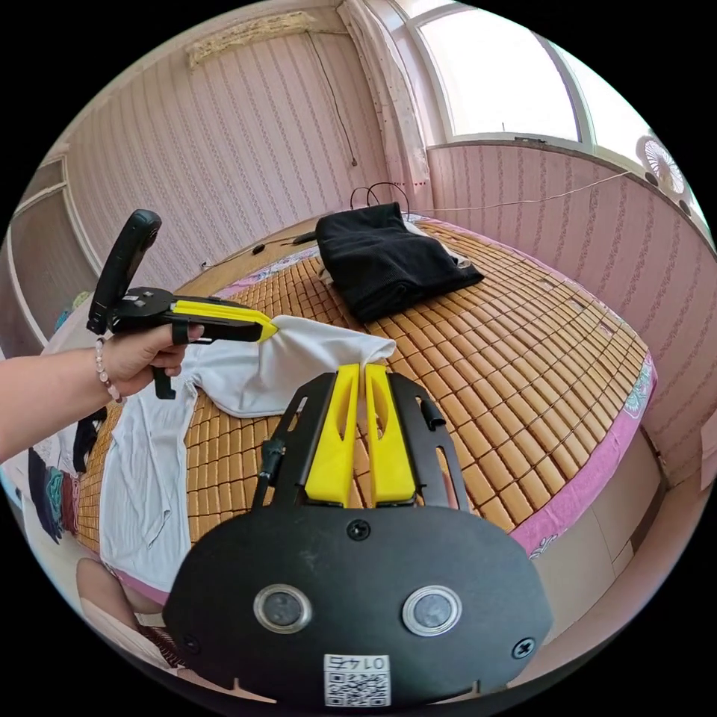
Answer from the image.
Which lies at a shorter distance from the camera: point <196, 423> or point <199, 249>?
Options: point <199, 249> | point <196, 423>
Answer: point <196, 423>
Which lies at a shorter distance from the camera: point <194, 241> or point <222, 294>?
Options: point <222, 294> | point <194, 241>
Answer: point <222, 294>
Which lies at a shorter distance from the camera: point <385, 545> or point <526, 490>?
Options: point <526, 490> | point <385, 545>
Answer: point <385, 545>
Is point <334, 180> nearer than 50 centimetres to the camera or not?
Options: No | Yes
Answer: No
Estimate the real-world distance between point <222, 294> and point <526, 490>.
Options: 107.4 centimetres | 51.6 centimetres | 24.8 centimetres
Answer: 107.4 centimetres
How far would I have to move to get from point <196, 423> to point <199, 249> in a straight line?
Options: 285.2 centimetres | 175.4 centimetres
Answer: 175.4 centimetres
